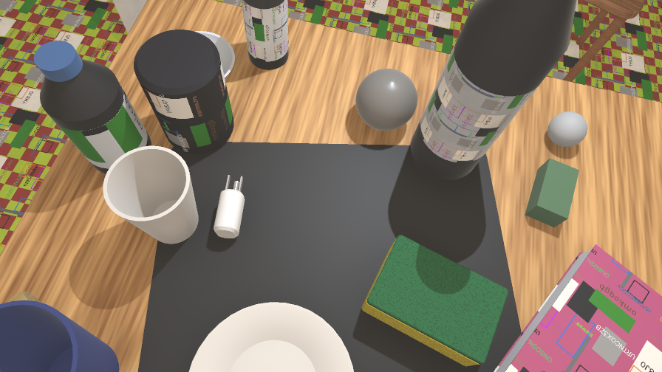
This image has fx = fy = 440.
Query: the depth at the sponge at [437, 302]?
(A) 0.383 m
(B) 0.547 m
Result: (A) 0.383 m
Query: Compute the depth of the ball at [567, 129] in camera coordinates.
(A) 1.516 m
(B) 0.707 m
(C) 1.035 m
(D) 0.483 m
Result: (D) 0.483 m
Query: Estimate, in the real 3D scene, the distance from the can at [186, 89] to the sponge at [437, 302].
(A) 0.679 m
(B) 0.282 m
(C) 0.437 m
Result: (B) 0.282 m
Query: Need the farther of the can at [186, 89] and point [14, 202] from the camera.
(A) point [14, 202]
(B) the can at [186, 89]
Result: (A) point [14, 202]
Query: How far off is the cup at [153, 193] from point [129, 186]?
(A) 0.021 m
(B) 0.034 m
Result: (B) 0.034 m
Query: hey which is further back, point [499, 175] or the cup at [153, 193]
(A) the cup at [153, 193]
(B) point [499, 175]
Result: (B) point [499, 175]
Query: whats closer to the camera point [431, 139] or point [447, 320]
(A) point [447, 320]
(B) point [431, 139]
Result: (A) point [447, 320]
